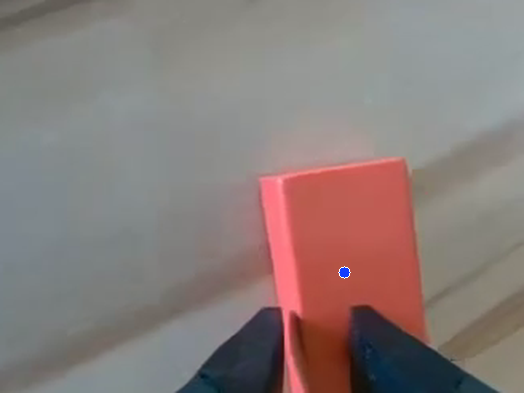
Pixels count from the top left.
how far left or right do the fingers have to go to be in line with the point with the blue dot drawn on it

3 mm right.

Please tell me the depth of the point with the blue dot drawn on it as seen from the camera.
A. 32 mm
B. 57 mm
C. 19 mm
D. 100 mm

D

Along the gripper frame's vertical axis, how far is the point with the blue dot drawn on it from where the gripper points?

16 mm up.

